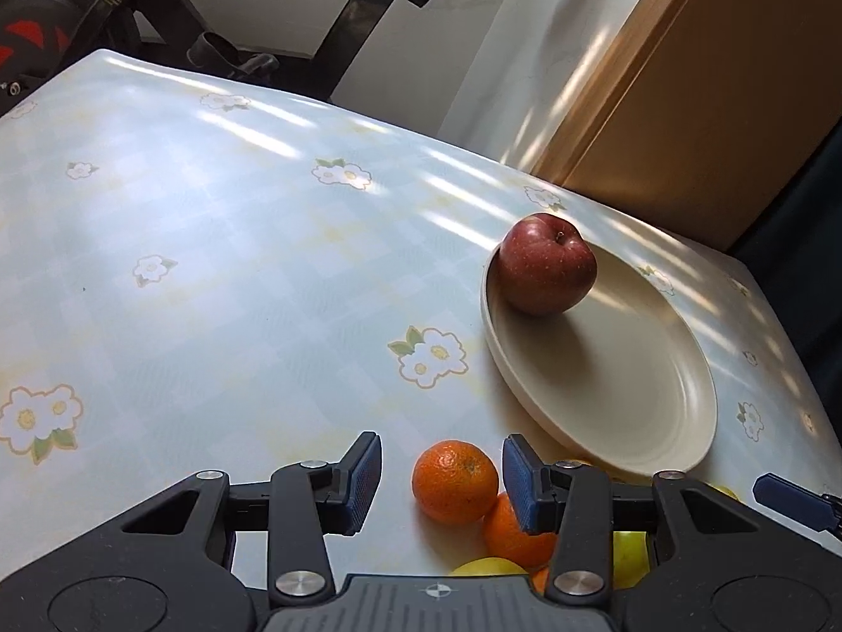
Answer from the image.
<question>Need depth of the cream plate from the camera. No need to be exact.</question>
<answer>12 in</answer>
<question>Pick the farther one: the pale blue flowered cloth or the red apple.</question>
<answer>The red apple</answer>
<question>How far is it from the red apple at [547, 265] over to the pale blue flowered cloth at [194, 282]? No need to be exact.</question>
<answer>8 in</answer>
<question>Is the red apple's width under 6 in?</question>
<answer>Yep</answer>
